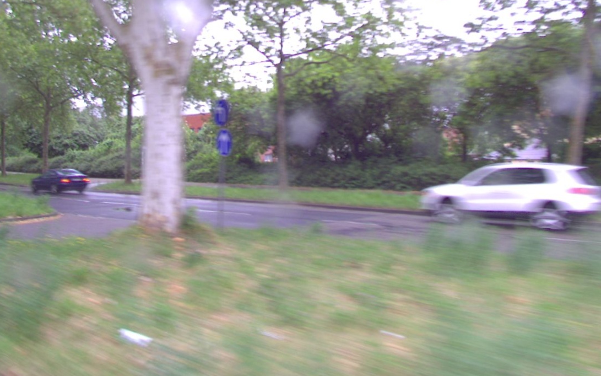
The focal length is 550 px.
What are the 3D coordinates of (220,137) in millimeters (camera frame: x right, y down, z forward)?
(-1735, -1063, 11791)

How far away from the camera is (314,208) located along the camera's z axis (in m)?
21.0

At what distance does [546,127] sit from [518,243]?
2112 cm

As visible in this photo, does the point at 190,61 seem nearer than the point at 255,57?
Yes

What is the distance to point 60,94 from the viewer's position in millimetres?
38052

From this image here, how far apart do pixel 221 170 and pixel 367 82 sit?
17.0m

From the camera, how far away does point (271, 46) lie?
2757 centimetres

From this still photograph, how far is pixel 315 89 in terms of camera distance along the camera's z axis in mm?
27903

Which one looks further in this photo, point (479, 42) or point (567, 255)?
point (479, 42)

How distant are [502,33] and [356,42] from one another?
6.25m

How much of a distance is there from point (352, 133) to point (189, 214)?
25280 mm

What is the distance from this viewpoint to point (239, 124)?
111 feet

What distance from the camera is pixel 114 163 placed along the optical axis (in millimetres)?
47237

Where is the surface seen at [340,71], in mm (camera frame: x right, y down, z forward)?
(1996, -5658, 27299)

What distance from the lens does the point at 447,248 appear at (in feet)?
29.9

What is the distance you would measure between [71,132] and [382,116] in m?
32.5

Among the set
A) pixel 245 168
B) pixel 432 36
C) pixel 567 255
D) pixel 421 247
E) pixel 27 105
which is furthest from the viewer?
pixel 27 105

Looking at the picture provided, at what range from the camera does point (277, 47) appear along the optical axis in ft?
77.1

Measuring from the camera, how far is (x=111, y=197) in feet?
92.7

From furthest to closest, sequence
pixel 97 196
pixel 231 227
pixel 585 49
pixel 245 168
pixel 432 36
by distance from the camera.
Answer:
pixel 245 168 > pixel 97 196 > pixel 432 36 > pixel 585 49 > pixel 231 227

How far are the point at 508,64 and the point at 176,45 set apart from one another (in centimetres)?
1496

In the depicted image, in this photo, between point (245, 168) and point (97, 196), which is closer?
point (97, 196)

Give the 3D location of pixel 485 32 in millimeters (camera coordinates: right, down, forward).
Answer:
(6324, -5190, 18800)
